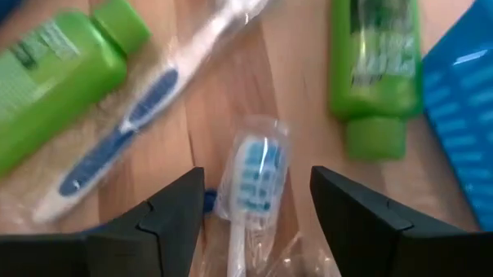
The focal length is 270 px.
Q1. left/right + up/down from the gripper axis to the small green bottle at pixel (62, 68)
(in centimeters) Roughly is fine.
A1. left by 8, then up by 4

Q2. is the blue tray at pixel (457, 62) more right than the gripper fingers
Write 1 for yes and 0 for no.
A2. 1

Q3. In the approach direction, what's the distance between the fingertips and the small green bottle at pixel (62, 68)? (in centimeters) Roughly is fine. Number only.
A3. 1

